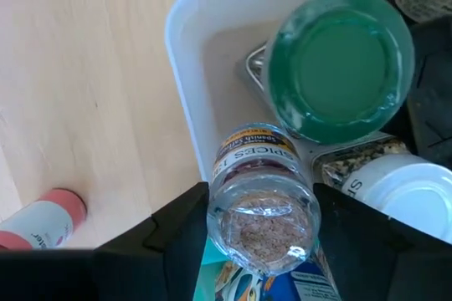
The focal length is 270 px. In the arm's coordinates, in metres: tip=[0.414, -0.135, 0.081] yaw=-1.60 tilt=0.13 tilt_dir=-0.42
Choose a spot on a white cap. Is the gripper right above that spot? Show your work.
White cap: at (411, 188)
Going straight down, the gripper lands at: (264, 194)
Offset right in the picture ≈ 0.048 m
Offset up in the picture ≈ 0.008 m
Picture right, in the arm's axes = (cos(yaw), sin(yaw)) = (cos(-1.60), sin(-1.60)) = (-0.029, -1.000)
Picture up, in the arm's axes = (-sin(yaw), cos(yaw)) = (1.000, -0.029)
Move = offset right × picture right + offset up × picture up = 0.048 × (-0.029, -1.000) + 0.008 × (1.000, -0.029) = (0.007, -0.048) m
Target = tip + move = (0.414, -0.135) + (0.007, -0.048) = (0.421, -0.183) m
Distance to move = √(0.007² + (-0.048)²) = 0.049 m
Lined up (within 0.02 m)? 0.049 ≥ 0.02, so no
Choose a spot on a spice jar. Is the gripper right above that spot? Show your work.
Spice jar: at (264, 216)
Going straight down, the gripper lands at: (264, 194)
Offset right in the picture ≈ -0.003 m
Offset up in the picture ≈ 0.002 m
Picture right, in the arm's axes = (cos(yaw), sin(yaw)) = (cos(-1.60), sin(-1.60)) = (-0.029, -1.000)
Picture up, in the arm's axes = (-sin(yaw), cos(yaw)) = (1.000, -0.029)
Move = offset right × picture right + offset up × picture up = -0.003 × (-0.029, -1.000) + 0.002 × (1.000, -0.029) = (0.002, 0.003) m
Target = tip + move = (0.414, -0.135) + (0.002, 0.003) = (0.416, -0.132) m
Distance to move = √(0.002² + 0.003²) = 0.004 m
Lined up (within 0.02 m)? 0.004 < 0.02, so yes
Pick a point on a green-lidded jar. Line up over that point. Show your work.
Green-lidded jar: at (338, 68)
Going straight down, the gripper lands at: (264, 194)
Offset right in the picture ≈ 0.019 m
Offset up in the picture ≈ 0.048 m
Picture right, in the arm's axes = (cos(yaw), sin(yaw)) = (cos(-1.60), sin(-1.60)) = (-0.029, -1.000)
Picture up, in the arm's axes = (-sin(yaw), cos(yaw)) = (1.000, -0.029)
Move = offset right × picture right + offset up × picture up = 0.019 × (-0.029, -1.000) + 0.048 × (1.000, -0.029) = (0.047, -0.020) m
Target = tip + move = (0.414, -0.135) + (0.047, -0.020) = (0.461, -0.155) m
Distance to move = √(0.047² + (-0.020)²) = 0.051 m
Lined up before moving (within 0.02 m)? 0.051 ≥ 0.02, so no
